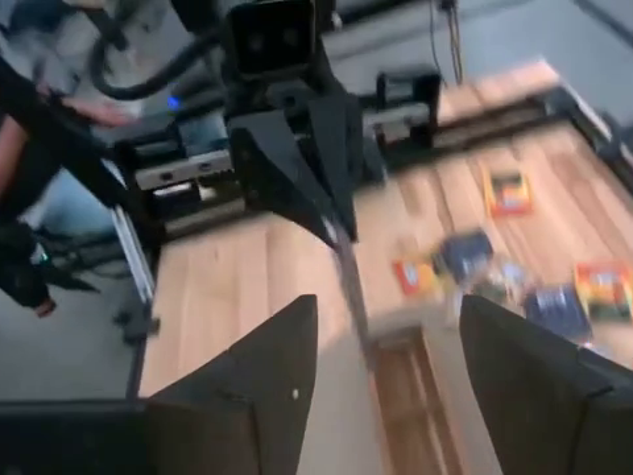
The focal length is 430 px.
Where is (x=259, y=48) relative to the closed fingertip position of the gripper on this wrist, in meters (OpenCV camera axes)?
(-0.049, -0.117, 0.117)

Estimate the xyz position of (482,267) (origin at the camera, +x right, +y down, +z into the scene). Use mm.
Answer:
(218, 39, 543)

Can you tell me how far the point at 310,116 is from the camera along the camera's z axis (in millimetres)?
220

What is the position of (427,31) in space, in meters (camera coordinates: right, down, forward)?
(0.669, -1.234, 2.500)

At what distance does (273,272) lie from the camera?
2.169 feet

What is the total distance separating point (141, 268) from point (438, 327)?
0.48 meters

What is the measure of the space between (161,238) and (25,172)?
892mm

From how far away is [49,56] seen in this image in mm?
3370

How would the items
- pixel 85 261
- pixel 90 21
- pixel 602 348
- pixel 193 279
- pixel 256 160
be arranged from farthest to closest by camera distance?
pixel 90 21 > pixel 85 261 > pixel 193 279 > pixel 602 348 > pixel 256 160

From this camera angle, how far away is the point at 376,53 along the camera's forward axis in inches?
99.04

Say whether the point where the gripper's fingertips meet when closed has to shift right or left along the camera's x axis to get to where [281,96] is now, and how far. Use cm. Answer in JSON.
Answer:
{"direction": "left", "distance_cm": 3.8}

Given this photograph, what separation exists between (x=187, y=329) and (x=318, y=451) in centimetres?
27.8

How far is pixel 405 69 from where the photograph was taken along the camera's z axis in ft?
0.80

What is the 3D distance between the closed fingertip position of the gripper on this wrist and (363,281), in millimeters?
493

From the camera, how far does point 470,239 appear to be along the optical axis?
0.58 meters

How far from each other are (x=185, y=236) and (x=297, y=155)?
0.61 m

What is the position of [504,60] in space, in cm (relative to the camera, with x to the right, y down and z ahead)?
(98.8, -93.2, 215.7)

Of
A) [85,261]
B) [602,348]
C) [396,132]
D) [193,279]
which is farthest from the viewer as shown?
[85,261]

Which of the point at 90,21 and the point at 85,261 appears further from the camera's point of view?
the point at 90,21

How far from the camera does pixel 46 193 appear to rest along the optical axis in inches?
54.77

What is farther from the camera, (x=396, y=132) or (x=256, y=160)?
(x=396, y=132)

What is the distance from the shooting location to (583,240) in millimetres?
523

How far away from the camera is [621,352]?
1.410 ft

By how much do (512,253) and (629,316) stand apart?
150 millimetres

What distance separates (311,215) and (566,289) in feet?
1.39

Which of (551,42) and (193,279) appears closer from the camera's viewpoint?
(193,279)

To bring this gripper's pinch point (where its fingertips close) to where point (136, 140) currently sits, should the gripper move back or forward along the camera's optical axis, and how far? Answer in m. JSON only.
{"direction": "forward", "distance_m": 0.121}
